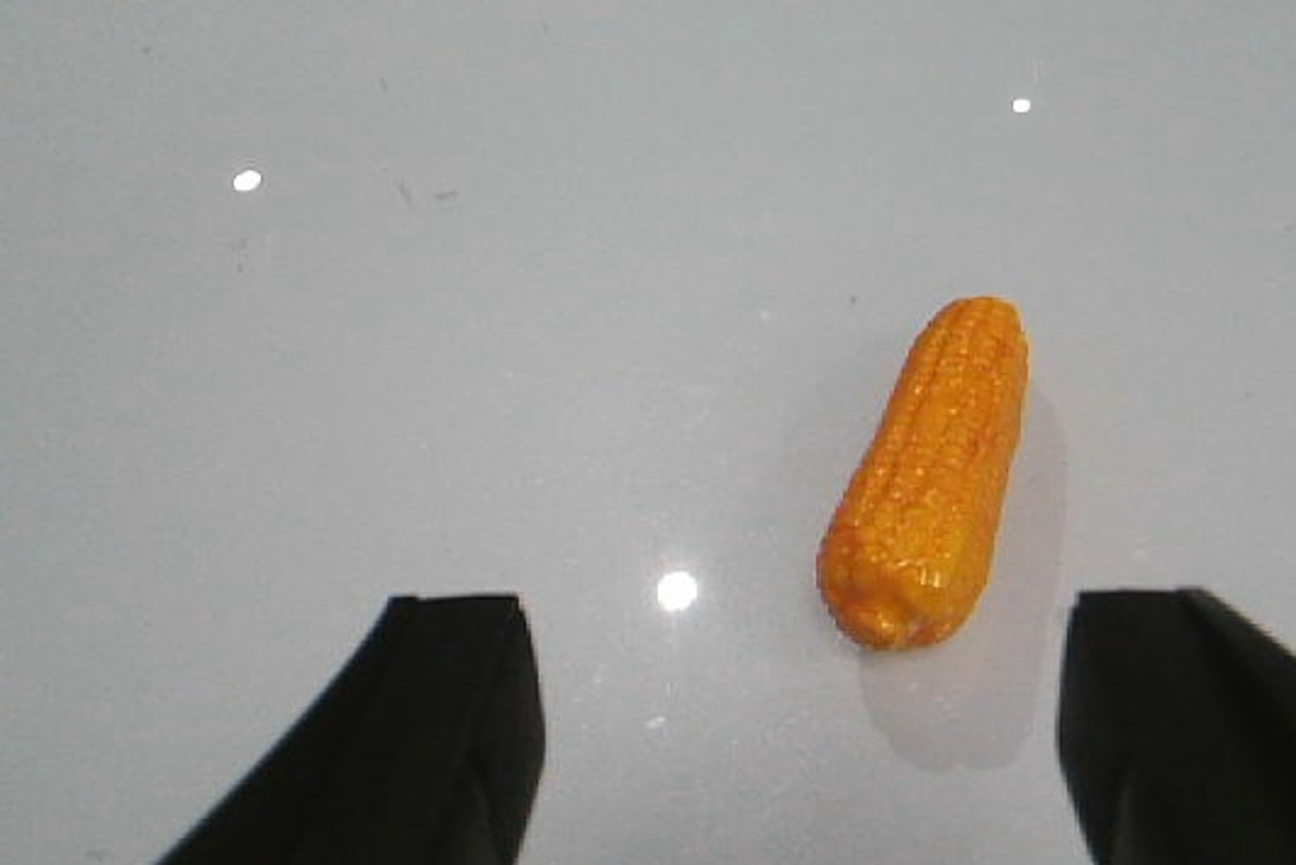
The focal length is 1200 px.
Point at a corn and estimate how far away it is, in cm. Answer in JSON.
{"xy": [905, 559], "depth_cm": 32.3}
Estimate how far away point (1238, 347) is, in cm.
41.2
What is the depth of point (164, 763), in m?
0.362
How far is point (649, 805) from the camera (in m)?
0.335
